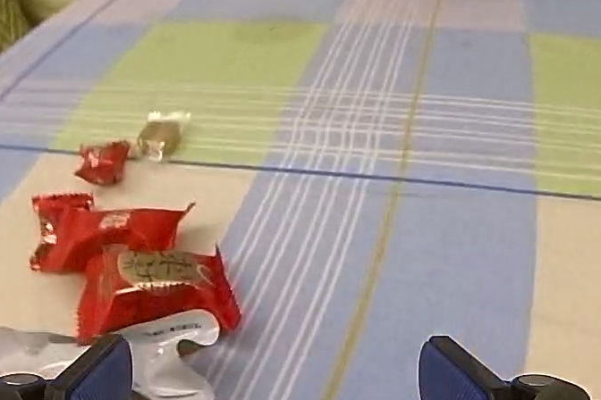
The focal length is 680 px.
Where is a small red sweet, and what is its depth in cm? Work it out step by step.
Position in the image: (131, 286)
Edges: (82, 294), (230, 285)
Size in pixels = sqrt((230 - 82)^2 + (294 - 285)^2) = 148 px
Actual size ≈ 6.3 cm
Depth = focal length * actual size / size in pixels = 680 * 6.3 / 148 = 28.9 cm
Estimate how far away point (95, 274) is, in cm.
28.5
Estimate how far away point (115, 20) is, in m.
0.558
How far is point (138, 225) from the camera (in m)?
0.304
